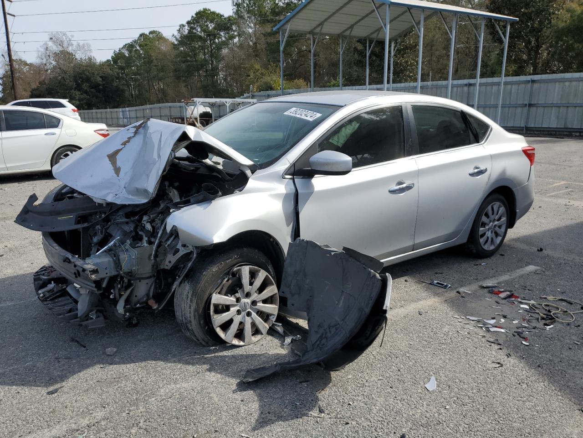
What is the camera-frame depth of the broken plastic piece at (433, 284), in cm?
466.4
